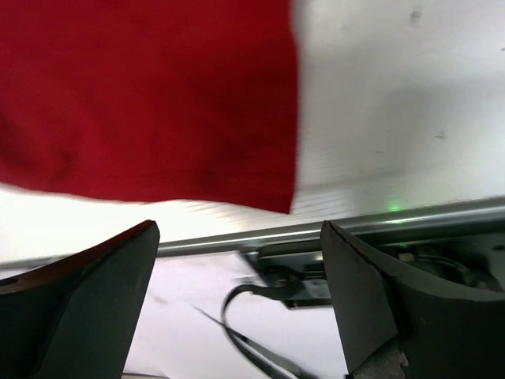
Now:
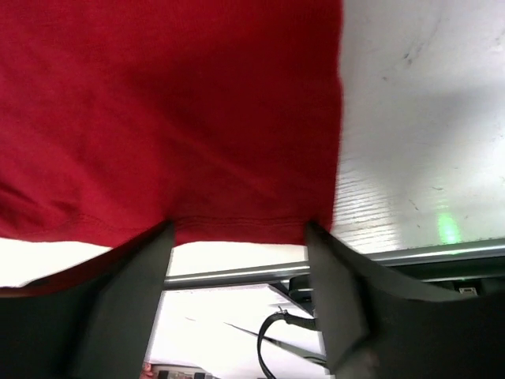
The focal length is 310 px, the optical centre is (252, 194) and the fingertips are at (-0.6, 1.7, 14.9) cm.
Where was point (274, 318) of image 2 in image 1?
[241, 289]
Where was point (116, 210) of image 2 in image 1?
[110, 157]
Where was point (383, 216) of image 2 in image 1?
[335, 180]
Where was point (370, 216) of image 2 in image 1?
[324, 179]
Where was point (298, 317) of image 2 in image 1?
[263, 288]
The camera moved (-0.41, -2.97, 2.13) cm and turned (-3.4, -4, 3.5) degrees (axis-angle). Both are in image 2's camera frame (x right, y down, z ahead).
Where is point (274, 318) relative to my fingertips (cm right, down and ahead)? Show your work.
Same point in image 1: (241, 289)
Lens distortion: small
With the camera's turn undone = (241, 289) rotated by (3.4, 4, -3.5) degrees = (268, 269)
Parallax in y = 269 − 318 = -49 px
Pixels from centre = 269 − 194 = 75 px
Depth = (focal length × move down − pixels from centre × move ahead) / parallax = (310 × (-2.97) − 75 × 2.13) / (-49) = (-920.7 − 159.75) / (-49) = -1080.45 / (-49) = 22.1 cm
Right of the camera = (x − centre x) × depth / focal length = (274 − 252) × 22.1 / 310 = 1.6 cm
Down from the camera = (y − centre y) × depth / focal length = (318 − 194) × 22.1 / 310 = 8.8 cm
From the fingertips = (right, down, depth) − fingertips = (1.6, 8.8, 22.1) − (-0.6, 1.7, 14.9) = (2.2, 7.1, 7.2) cm
Is that point where the fingertips would close? no
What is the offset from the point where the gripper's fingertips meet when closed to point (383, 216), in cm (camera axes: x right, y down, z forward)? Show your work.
Same point in image 1: (335, 180)
Lens distortion: small
With the camera's turn undone = (335, 180) rotated by (3.4, 4, -3.5) degrees = (358, 155)
Parallax in y = 155 − 216 = -61 px
Pixels from centre = 155 − 194 = -39 px
Depth = (focal length × move down − pixels from centre × move ahead) / parallax = (310 × (-2.97) − (-39) × 2.13) / (-61) = (-920.7 − (-83.07)) / (-61) = -837.63 / (-61) = 13.7 cm
Right of the camera = (x − centre x) × depth / focal length = (383 − 252) × 13.7 / 310 = 5.8 cm
Down from the camera = (y − centre y) × depth / focal length = (216 − 194) × 13.7 / 310 = 1.0 cm
From the fingertips = (right, down, depth) − fingertips = (5.8, 1.0, 13.7) − (-0.6, 1.7, 14.9) = (6.4, -0.7, -1.2) cm
Is that point where the fingertips would close? no
